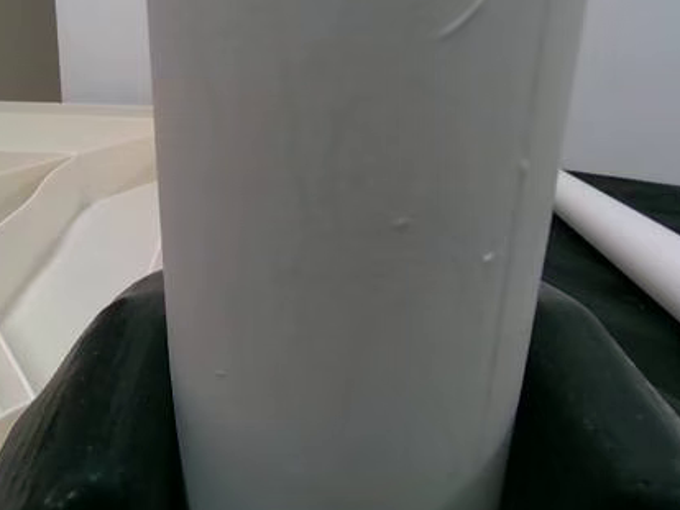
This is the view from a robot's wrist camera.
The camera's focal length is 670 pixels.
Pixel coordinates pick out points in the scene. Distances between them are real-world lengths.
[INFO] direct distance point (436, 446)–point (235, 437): 2 cm.
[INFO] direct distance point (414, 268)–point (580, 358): 2 cm.
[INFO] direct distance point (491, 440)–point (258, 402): 2 cm.
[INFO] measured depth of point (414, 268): 6 cm.
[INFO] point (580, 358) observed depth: 7 cm.
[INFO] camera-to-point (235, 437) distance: 6 cm.
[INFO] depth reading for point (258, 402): 6 cm.
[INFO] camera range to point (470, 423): 6 cm.
